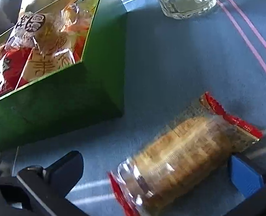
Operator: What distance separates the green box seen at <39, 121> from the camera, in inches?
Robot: 8.9
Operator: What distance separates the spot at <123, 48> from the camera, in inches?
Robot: 11.0
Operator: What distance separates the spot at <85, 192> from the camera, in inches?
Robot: 7.2
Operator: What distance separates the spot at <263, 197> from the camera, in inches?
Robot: 2.6
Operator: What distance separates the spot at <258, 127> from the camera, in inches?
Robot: 5.9
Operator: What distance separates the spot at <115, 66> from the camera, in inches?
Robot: 9.1
